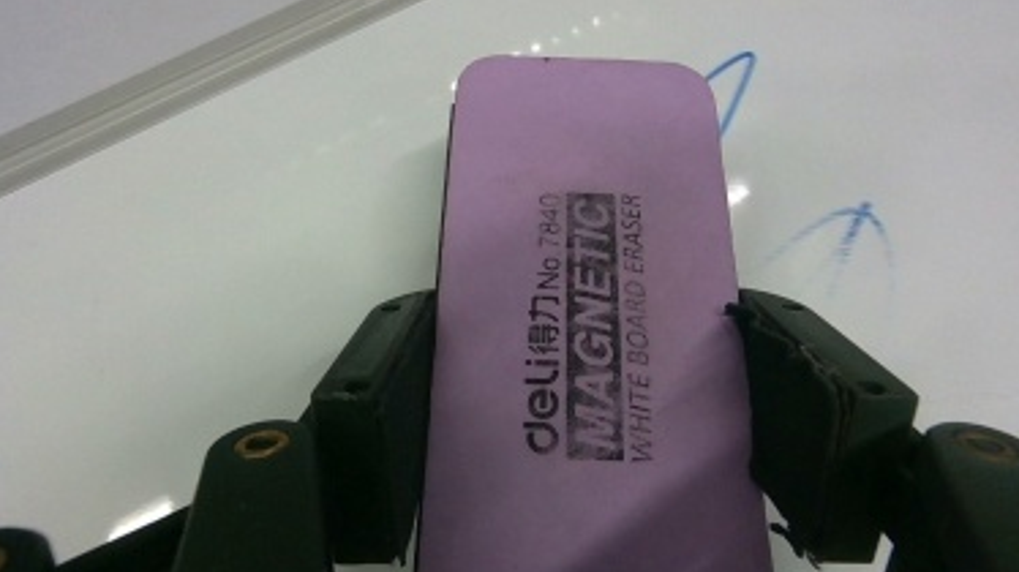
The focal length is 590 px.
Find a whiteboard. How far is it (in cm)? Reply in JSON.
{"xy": [170, 279], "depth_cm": 13.8}
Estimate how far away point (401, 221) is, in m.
0.141
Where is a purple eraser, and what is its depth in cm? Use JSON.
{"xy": [595, 540], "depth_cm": 7.8}
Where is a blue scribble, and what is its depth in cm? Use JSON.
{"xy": [747, 58], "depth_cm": 15.5}
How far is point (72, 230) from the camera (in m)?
0.144
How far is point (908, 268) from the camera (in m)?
0.131
